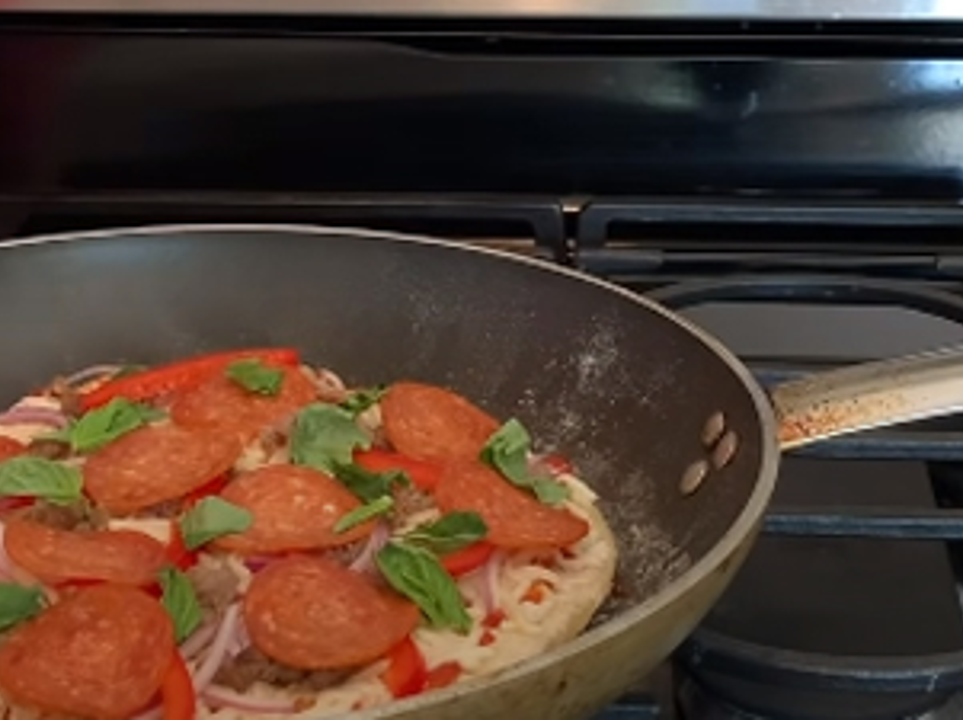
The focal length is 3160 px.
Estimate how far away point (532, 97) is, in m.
1.15
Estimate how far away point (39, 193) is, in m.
1.16
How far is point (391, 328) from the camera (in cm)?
101.7
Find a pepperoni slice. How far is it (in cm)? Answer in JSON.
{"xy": [324, 616], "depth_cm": 85.6}
